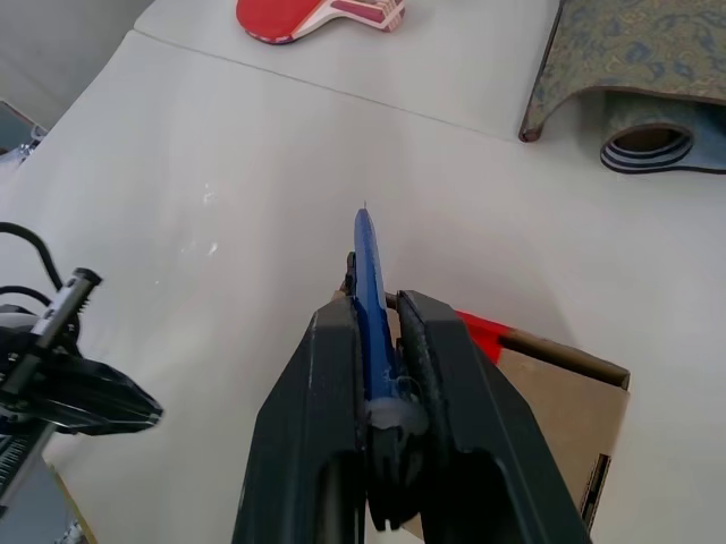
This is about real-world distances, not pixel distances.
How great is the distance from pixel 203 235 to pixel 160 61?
29.6 centimetres

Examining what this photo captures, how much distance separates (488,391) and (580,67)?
0.269 metres

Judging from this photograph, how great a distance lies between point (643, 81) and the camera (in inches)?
9.34

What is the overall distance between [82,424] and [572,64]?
12.94 inches

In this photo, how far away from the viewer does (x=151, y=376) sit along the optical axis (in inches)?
13.37

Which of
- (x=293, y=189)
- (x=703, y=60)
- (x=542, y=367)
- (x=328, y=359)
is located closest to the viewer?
(x=328, y=359)

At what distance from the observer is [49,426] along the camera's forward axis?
22.3 cm

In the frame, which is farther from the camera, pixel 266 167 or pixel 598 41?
pixel 266 167

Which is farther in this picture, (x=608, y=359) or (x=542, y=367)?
(x=608, y=359)

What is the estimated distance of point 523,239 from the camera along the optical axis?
27.8 cm

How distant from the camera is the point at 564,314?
250 millimetres

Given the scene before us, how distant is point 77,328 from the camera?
0.781 feet

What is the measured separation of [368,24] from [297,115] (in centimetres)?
11.6

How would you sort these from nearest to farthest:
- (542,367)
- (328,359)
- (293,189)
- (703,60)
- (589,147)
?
(328,359), (542,367), (703,60), (589,147), (293,189)

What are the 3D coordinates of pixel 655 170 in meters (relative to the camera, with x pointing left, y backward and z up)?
(-0.177, -0.264, 0.060)

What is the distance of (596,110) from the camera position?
0.297m

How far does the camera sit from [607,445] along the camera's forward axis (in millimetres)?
170

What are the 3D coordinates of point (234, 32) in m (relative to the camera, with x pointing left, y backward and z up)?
(0.141, -0.508, 0.274)

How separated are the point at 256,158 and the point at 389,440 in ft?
1.233

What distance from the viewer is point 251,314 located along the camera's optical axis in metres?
0.330

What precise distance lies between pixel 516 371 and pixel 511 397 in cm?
13.5

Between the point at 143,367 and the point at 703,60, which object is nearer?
the point at 703,60

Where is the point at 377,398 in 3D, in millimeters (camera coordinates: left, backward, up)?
(-3, -67, -19)
